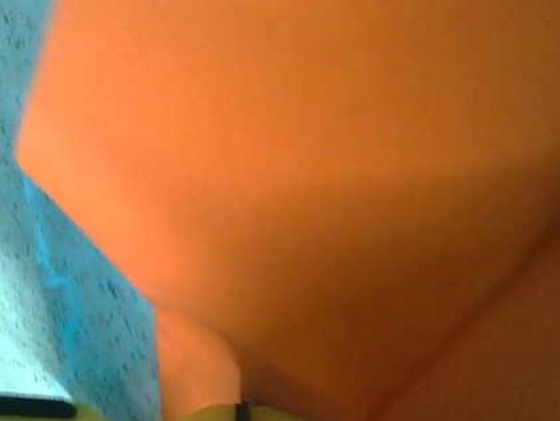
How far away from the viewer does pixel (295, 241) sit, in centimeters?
approx. 7.4 centimeters
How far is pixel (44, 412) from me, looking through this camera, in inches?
approx. 4.6 inches
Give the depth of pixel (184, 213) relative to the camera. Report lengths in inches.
approx. 3.6 inches
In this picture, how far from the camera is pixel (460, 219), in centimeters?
approx. 5.7 centimeters
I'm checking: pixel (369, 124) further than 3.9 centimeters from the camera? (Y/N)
Y
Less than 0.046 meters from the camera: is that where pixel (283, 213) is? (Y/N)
N
